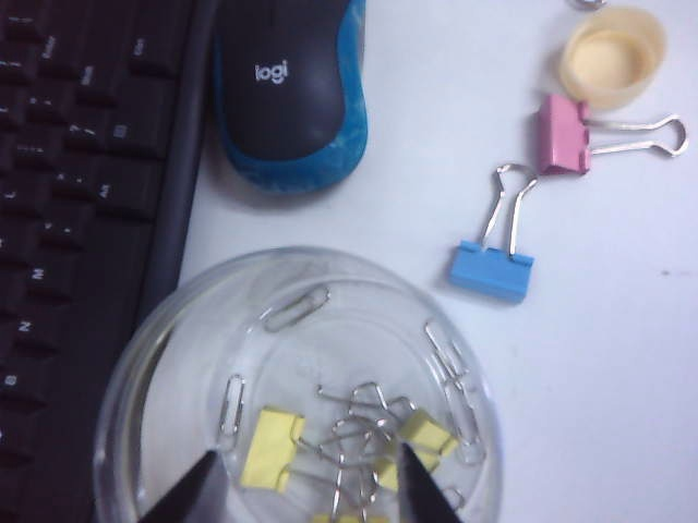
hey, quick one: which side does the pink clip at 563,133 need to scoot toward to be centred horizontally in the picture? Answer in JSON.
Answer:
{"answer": "left"}
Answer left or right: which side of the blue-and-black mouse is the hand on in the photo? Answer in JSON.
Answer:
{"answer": "right"}
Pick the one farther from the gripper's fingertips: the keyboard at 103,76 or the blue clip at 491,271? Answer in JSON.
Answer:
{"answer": "keyboard"}
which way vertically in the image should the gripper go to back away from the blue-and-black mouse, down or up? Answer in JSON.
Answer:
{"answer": "down"}
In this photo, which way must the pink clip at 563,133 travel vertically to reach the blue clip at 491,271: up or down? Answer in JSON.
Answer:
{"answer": "down"}
